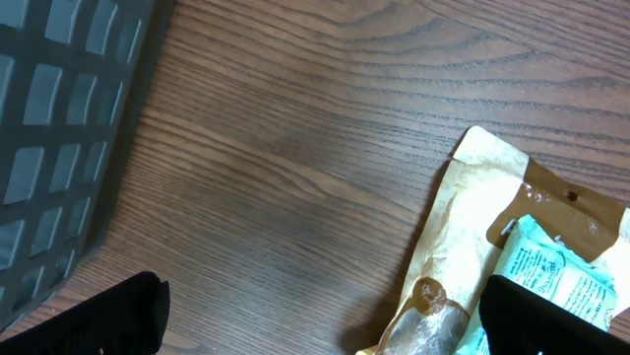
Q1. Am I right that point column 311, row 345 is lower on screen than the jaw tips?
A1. Yes.

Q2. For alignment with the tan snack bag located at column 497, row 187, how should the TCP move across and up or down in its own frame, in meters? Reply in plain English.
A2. The in-plane displacement from the gripper axis to the tan snack bag located at column 497, row 187 amounts to 0.116 meters right and 0.023 meters down.

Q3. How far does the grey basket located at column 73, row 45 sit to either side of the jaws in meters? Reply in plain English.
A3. The side offset from the fingertips to the grey basket located at column 73, row 45 works out to 0.109 meters left.

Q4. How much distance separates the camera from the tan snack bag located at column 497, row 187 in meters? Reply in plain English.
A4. Along the camera's viewing axis, the tan snack bag located at column 497, row 187 is 0.203 meters out.

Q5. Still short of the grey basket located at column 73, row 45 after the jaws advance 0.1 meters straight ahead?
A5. No.

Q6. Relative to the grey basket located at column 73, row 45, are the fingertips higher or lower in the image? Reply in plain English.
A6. The fingertips are lower in the image.

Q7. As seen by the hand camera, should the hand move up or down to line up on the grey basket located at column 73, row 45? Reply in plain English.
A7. In the gripper's camera frame, the direction toward the grey basket located at column 73, row 45 is up.

